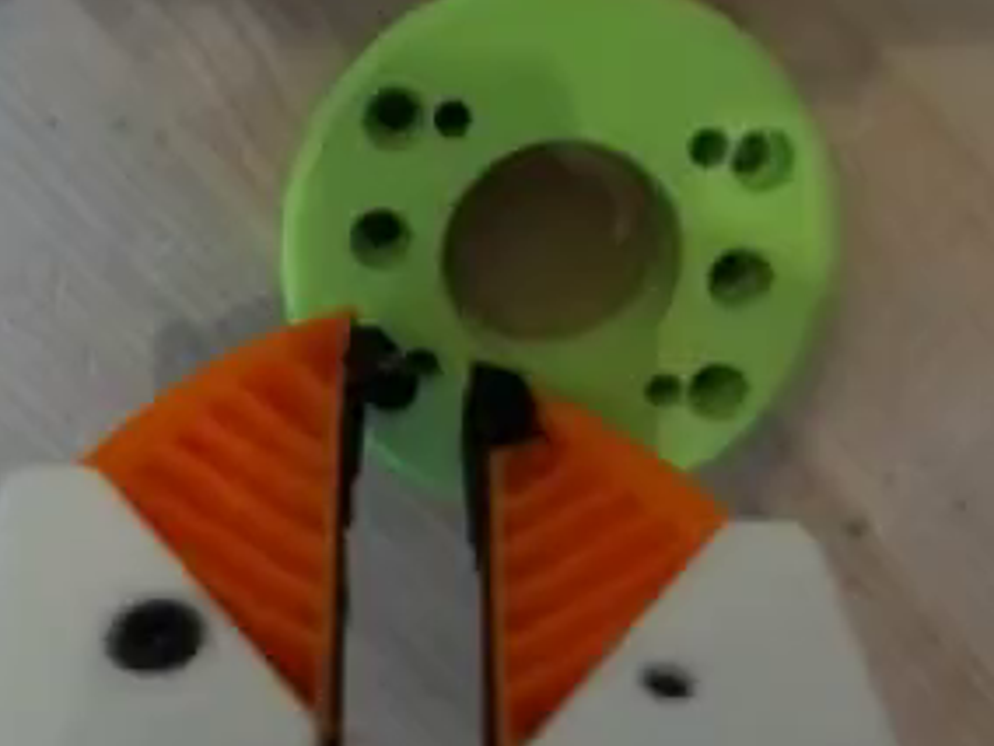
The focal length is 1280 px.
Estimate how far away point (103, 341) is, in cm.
22.3
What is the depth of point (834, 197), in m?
0.220
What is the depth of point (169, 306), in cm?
22.2
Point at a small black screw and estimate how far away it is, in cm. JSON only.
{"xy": [141, 653], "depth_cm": 12.7}
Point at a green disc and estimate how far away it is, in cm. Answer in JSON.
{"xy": [561, 197], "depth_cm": 21.6}
